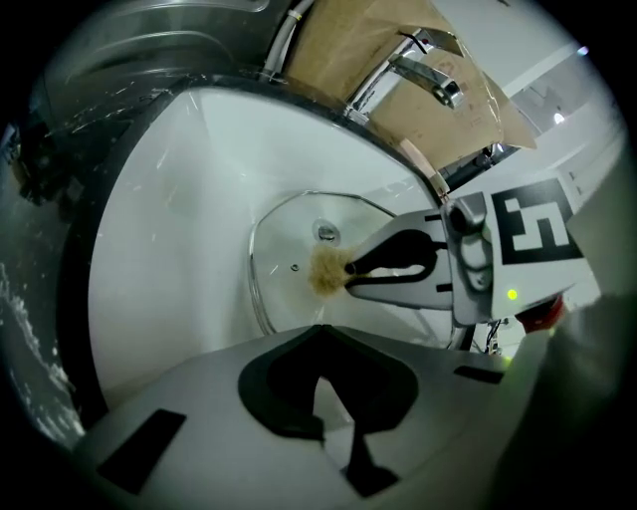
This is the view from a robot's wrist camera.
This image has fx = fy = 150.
Q: The scrubber at column 323, row 272 is how far from the camera? No need to be exact.
A: About 6 inches.
Q: I'd like the distance from the camera to the spot at pixel column 299, row 158. No need to be exact.
A: About 8 inches.
Q: I'd like the distance from the camera to the spot at pixel column 412, row 125. No need to be exact.
A: About 10 inches.
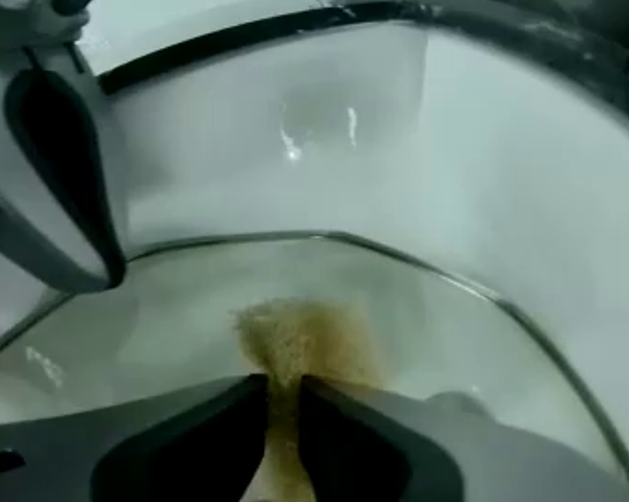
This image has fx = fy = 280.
Q: The spot at pixel column 432, row 4 is how far from the camera? No need to be exact.
A: About 6 inches.
Q: I'd like the distance from the camera to the scrubber at column 293, row 330. No need to be exact.
A: About 5 inches.
Q: I'd like the distance from the camera to the spot at pixel column 404, row 413. No need to be exact.
A: About 3 inches.
